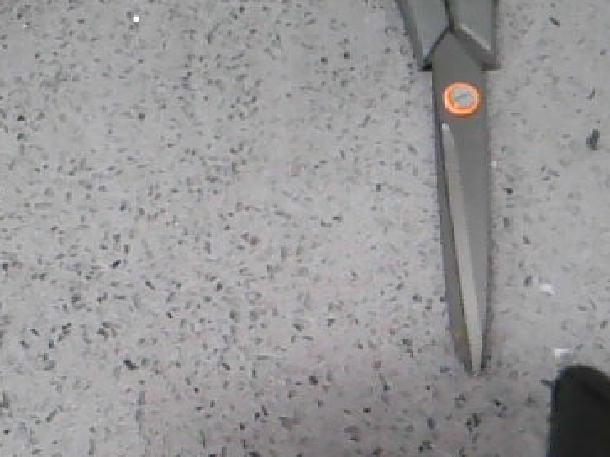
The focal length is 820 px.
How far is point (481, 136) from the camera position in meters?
0.243

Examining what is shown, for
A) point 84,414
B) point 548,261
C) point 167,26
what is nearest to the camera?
point 84,414

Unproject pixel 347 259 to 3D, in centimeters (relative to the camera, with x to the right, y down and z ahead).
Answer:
(1.2, 0.9, 23.3)

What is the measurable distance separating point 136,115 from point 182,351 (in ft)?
0.243

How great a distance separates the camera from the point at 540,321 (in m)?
0.229

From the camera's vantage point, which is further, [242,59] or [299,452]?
[242,59]

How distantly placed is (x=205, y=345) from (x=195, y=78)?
0.084m

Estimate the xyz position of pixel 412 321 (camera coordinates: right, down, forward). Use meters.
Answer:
(0.029, 0.025, 0.227)

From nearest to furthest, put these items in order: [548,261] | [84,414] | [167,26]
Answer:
[84,414]
[548,261]
[167,26]

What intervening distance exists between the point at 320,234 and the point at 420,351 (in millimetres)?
43

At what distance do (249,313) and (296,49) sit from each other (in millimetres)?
88

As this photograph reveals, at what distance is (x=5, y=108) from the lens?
244 mm

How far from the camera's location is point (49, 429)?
21.0 centimetres

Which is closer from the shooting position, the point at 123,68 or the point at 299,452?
the point at 299,452

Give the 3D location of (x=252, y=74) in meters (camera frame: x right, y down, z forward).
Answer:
(-0.016, -0.048, 0.254)

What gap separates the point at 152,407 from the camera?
0.214 meters

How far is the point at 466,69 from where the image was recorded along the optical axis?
0.820 feet

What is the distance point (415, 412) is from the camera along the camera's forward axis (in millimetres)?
218

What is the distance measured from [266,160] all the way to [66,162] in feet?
0.192

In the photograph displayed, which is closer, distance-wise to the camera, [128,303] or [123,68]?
[128,303]

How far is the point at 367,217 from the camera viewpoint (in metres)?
0.238

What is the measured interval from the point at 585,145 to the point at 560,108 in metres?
0.014

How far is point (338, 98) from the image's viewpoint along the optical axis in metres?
0.253
